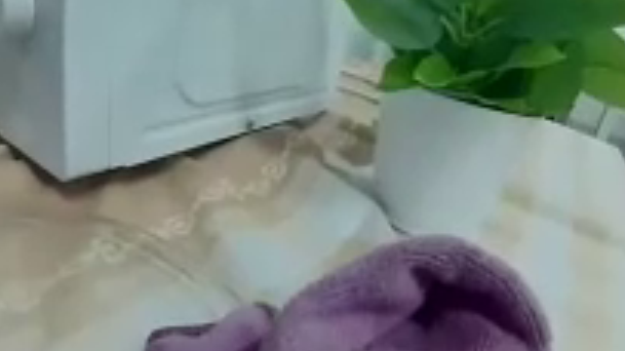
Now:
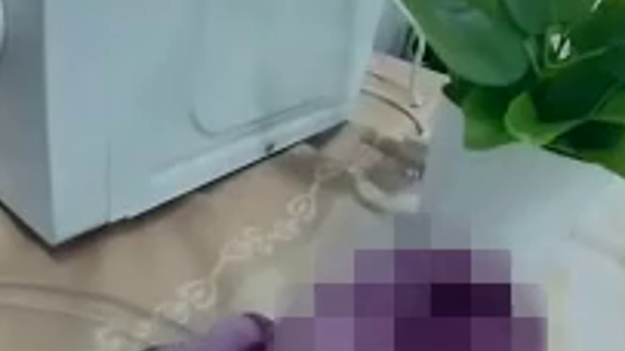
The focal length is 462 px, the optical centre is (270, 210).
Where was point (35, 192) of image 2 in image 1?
[51, 142]
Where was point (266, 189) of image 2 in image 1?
[244, 154]
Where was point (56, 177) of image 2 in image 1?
[69, 131]
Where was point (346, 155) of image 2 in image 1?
[322, 136]
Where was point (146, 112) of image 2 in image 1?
[141, 80]
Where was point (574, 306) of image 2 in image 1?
[519, 257]
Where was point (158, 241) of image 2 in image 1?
[150, 189]
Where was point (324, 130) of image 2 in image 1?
[304, 116]
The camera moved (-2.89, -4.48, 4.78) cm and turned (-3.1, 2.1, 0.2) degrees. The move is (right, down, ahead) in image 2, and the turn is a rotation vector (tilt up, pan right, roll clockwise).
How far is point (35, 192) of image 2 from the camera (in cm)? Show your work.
Same point in image 1: (51, 142)
Lens distortion: too large to triangulate
Depth by eye ≈ 18.8 cm
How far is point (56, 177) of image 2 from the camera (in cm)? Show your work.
Same point in image 1: (69, 131)
Lens distortion: too large to triangulate
Depth by eye ≈ 17.9 cm
